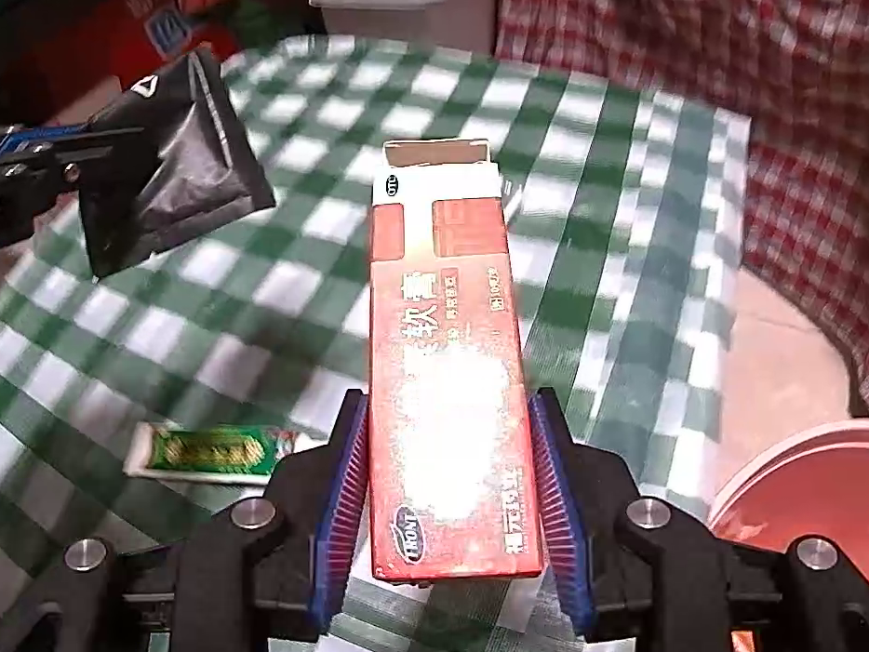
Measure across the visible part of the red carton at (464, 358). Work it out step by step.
Real size ≈ 3.2 cm
Edge pixels: (370, 364), (520, 356)
Size in the image = √((520 − 370)² + (364 − 356)²) = 150 px
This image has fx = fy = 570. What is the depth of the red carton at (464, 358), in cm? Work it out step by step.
Depth = focal length × real size ÷ size in the image = 570 × 3.2 ÷ 150 = 12.2 cm
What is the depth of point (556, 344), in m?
0.274
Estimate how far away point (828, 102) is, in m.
0.498
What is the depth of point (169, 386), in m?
0.271
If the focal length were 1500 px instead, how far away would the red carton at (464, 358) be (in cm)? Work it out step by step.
Depth = focal length × real size ÷ size in the image = 1500 × 3.2 ÷ 150 = 32.0 cm
